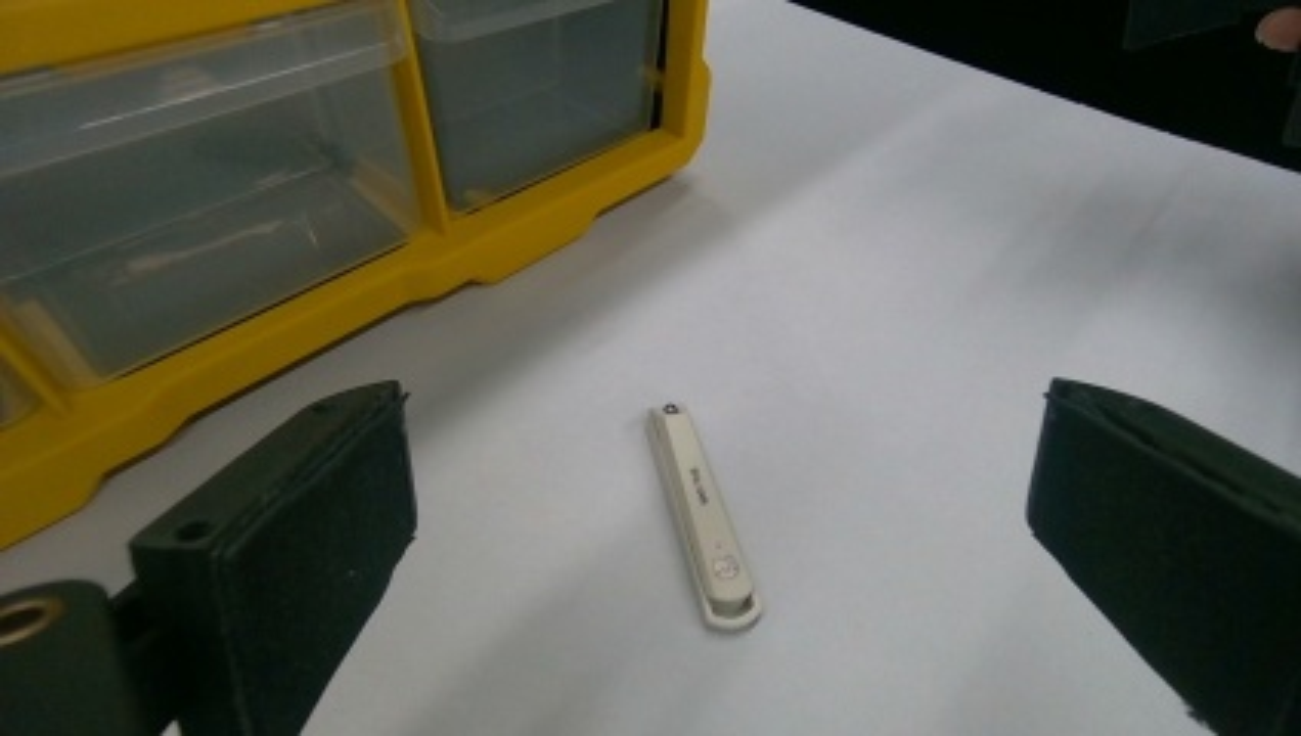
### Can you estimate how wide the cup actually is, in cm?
I'd need a view that shows the cup, and this one doesn't.

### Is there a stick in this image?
Yep.

